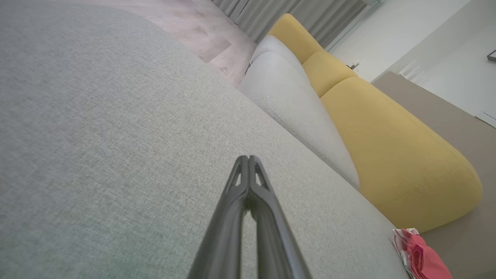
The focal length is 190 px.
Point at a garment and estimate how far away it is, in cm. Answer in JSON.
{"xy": [421, 257], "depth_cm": 34.9}
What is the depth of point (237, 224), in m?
0.066
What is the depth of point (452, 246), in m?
0.683
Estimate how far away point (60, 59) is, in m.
0.161
